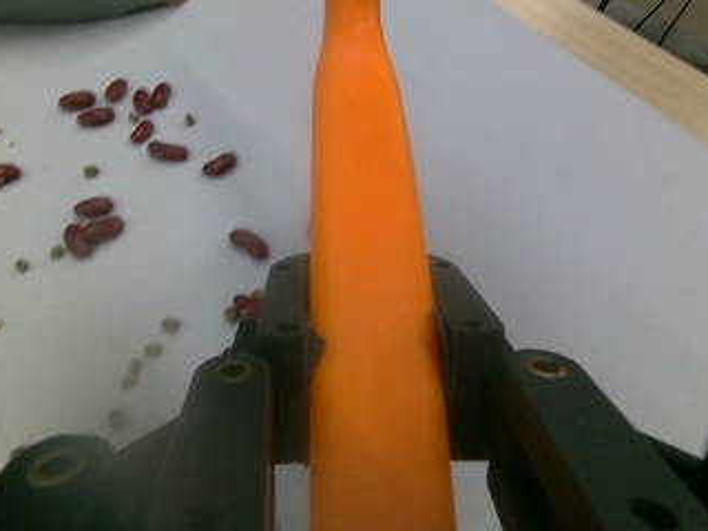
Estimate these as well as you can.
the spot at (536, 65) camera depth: 0.28 m.
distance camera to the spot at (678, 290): 0.21 m.
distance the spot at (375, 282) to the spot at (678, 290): 0.19 m.
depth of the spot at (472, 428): 0.08 m.
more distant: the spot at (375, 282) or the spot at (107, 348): The spot at (107, 348).
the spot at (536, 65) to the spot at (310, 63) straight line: 0.13 m.
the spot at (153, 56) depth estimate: 0.24 m.
